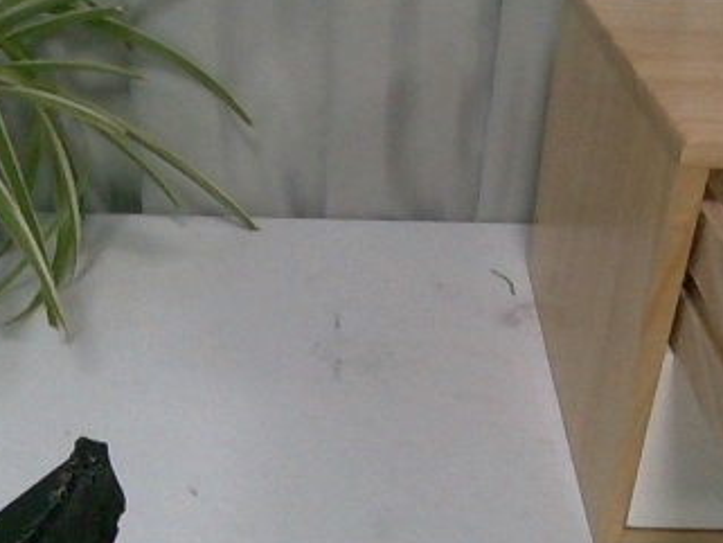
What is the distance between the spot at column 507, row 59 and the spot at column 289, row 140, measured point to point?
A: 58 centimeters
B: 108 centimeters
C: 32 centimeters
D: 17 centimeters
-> D
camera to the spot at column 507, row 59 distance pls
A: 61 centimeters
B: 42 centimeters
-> A
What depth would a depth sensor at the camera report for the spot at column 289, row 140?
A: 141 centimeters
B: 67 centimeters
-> B
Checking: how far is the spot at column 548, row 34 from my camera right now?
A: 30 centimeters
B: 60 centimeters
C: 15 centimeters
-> B
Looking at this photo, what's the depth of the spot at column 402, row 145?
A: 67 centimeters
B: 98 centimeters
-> A
